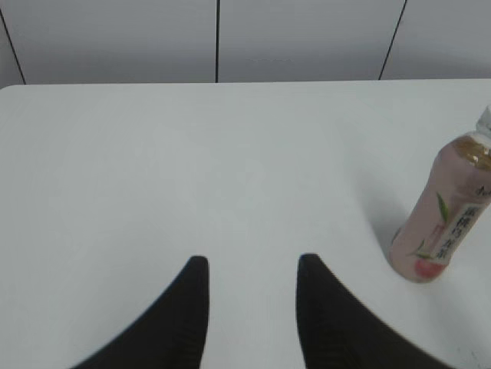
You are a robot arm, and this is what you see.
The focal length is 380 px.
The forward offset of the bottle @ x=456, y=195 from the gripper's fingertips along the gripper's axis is 22.7 cm.
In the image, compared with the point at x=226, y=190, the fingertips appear lower.
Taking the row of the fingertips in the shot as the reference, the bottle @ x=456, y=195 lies above it.
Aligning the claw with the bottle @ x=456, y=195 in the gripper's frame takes 19.3 cm right and 7.3 cm down.
